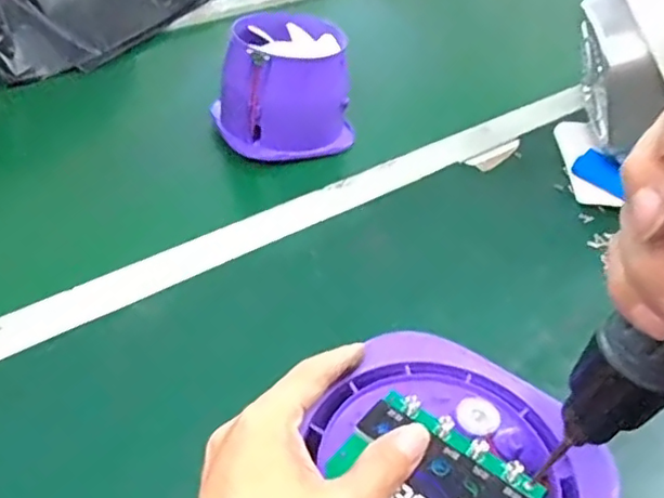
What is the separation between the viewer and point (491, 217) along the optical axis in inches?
23.73

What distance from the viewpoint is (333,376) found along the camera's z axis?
29.8cm

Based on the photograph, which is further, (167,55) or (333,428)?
(167,55)

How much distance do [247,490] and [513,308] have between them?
1.301 feet

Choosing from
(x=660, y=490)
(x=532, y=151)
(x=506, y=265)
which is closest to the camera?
(x=660, y=490)

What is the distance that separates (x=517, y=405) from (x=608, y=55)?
34.0cm

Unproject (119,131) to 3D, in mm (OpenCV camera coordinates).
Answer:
(-263, -146, 797)

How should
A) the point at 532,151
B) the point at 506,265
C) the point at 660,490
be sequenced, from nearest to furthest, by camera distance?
the point at 660,490, the point at 506,265, the point at 532,151

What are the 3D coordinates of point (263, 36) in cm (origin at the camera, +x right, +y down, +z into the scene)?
(-6.9, -21.4, 65.2)

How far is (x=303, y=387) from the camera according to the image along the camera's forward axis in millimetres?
286

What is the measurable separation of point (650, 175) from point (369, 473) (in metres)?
0.16

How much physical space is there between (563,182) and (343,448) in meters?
0.42

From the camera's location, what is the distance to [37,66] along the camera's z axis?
2.374 ft

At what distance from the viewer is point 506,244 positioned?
60.0 cm

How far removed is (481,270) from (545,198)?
9.6cm

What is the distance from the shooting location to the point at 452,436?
30.4 cm

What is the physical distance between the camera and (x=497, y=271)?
0.59 m

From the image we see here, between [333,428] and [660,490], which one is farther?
[660,490]

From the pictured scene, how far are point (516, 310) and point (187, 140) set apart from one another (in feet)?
1.59

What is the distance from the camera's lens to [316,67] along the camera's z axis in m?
0.60

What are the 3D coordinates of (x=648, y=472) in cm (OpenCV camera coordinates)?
(19.4, 13.7, 39.8)

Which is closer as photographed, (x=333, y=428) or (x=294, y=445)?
(x=294, y=445)

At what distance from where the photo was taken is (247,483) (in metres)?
0.25
